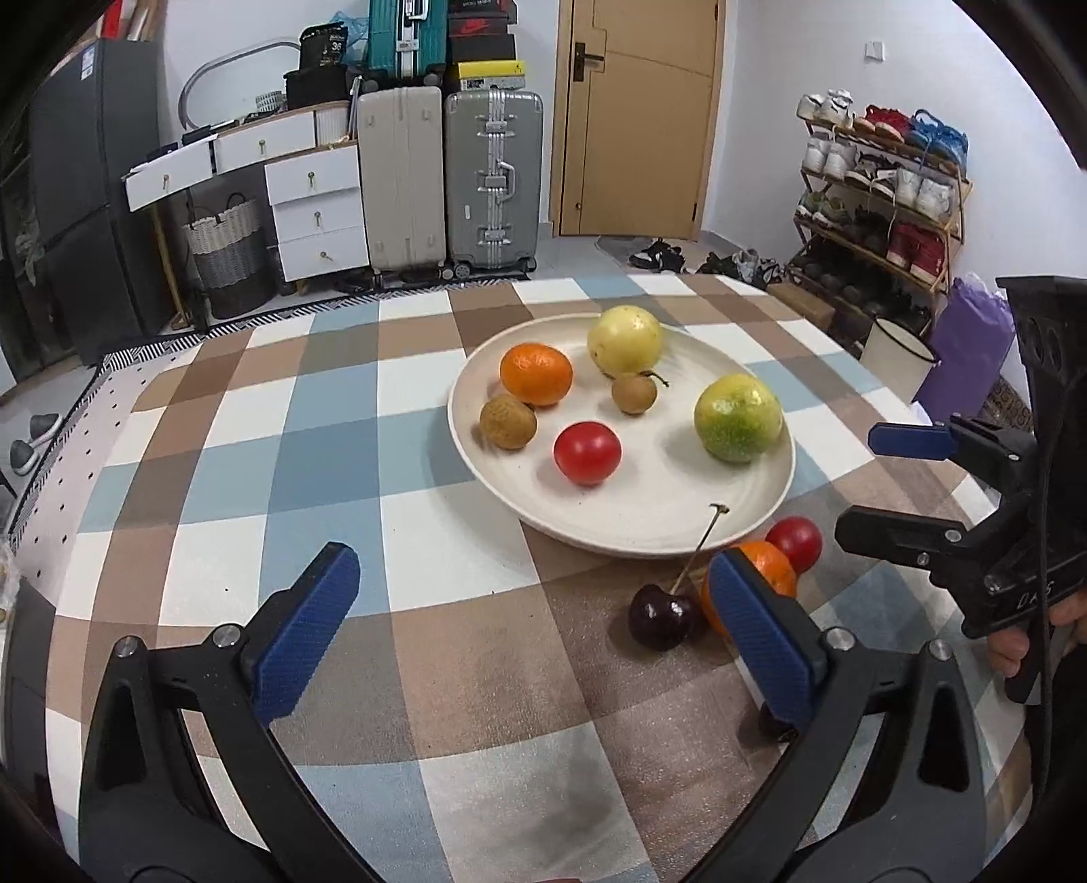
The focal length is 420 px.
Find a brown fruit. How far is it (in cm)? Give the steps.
Pixel: (507, 421)
Opposite edges: (483, 406), (531, 439)
Span in the image = √((531 - 483)² + (439 - 406)²) = 58 px
Actual span ≈ 3.5 cm
Distance from the camera = focal length × actual span / span in the image = 420 × 3.5 / 58 = 25.3 cm
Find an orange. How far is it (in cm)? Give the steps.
Pixel: (537, 375)
Opposite edges: (500, 374), (572, 374)
Span in the image = 572 - 500 = 72 px
Actual span ≈ 4.9 cm
Distance from the camera = focal length × actual span / span in the image = 420 × 4.9 / 72 = 28.6 cm
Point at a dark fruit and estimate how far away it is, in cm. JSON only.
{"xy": [658, 617], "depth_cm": 16.5}
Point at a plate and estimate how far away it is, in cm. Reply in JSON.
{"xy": [651, 510], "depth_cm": 23.5}
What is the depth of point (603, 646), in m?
0.18
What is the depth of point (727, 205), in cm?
225.7
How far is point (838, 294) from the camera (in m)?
1.39
